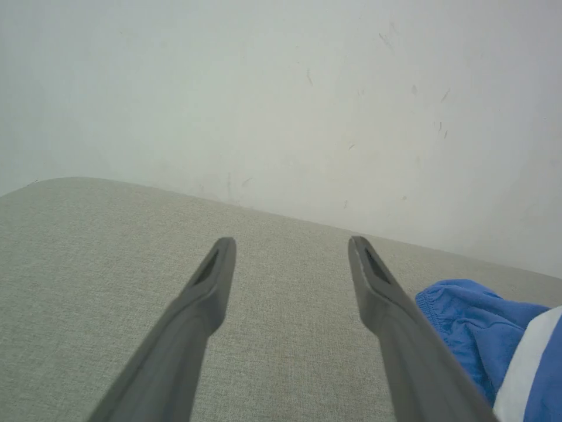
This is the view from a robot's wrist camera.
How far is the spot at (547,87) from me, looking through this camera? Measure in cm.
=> 49.9 cm.
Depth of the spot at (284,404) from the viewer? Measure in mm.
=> 211 mm.
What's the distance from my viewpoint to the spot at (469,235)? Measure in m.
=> 0.663 m.
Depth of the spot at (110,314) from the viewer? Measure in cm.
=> 25.5 cm.
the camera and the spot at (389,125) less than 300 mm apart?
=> No.
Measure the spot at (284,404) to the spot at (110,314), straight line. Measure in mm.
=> 162 mm.
